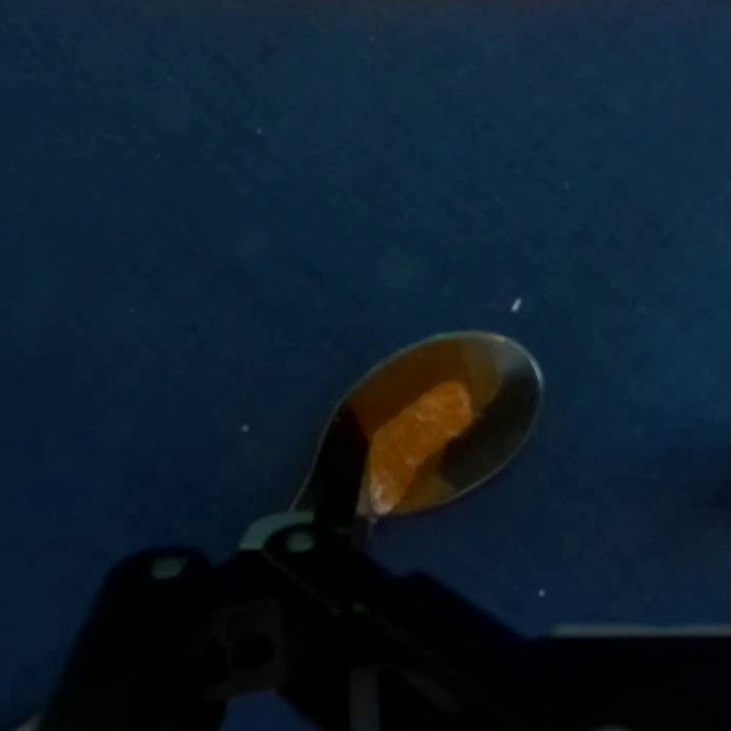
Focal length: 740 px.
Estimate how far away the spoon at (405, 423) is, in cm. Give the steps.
Actual span ≈ 3.4 cm
Endpoints: (371, 368), (453, 499)
Apparent span = √((453 - 371)² + (499 - 368)²) = 155 px
Distance = focal length × actual span / apparent span = 740 × 3.4 / 155 = 16.2 cm
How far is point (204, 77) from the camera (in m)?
0.16
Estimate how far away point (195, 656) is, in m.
0.10
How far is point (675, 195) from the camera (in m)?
0.16
